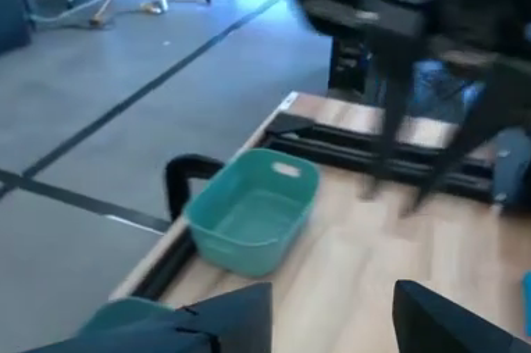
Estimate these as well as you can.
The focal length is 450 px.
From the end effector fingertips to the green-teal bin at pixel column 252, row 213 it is four hundred thirty-five millimetres.
